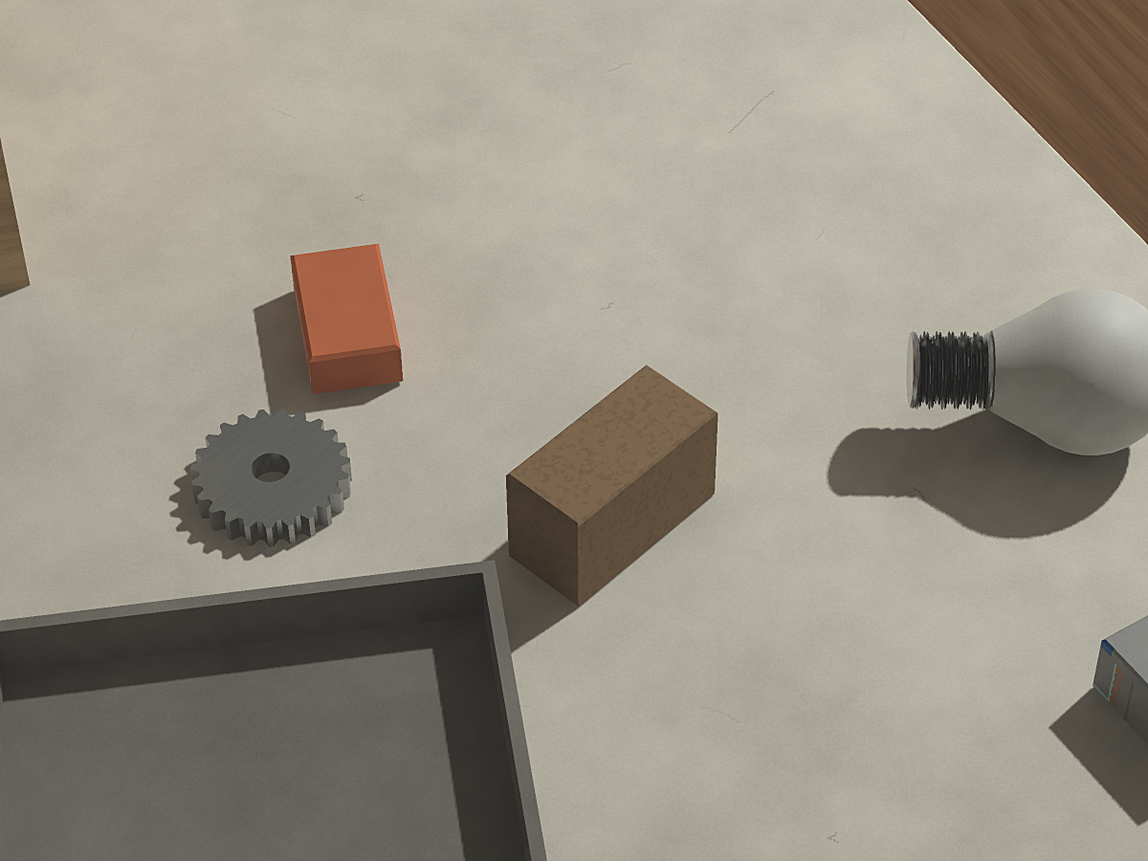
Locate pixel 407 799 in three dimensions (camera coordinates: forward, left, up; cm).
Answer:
(87.6, 4.9, -10.9)

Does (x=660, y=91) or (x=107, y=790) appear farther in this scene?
(x=660, y=91)

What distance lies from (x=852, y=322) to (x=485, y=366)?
126 mm

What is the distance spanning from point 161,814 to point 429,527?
0.442ft

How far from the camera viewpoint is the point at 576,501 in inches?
35.57

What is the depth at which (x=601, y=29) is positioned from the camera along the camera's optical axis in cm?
111.2

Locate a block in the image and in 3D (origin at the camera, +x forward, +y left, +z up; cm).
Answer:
(346, 319), at (98.7, 7.5, 3.7)

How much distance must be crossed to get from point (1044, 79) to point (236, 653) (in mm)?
1484

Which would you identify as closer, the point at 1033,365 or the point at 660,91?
the point at 1033,365

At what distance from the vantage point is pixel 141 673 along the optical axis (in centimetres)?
90.7

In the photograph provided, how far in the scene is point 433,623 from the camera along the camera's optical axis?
0.92 meters

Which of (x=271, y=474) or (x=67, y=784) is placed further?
(x=271, y=474)

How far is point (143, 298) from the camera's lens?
1019 millimetres

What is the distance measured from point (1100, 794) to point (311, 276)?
31.5cm

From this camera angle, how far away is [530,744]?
0.89 metres

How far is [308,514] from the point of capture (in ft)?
3.09

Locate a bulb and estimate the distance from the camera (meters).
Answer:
(1048, 371), 0.935 meters

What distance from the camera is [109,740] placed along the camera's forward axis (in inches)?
35.07

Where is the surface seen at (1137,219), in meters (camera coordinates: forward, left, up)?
(2.178, -0.413, 0.154)
